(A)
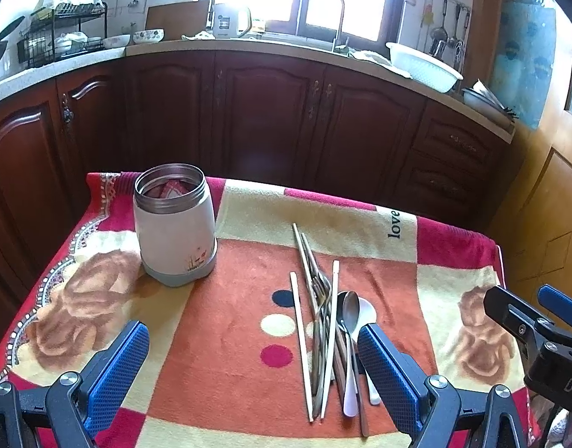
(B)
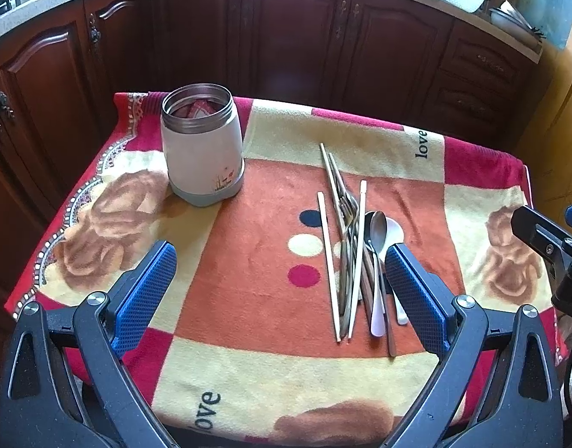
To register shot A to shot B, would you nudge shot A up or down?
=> up
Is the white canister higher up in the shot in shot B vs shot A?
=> yes
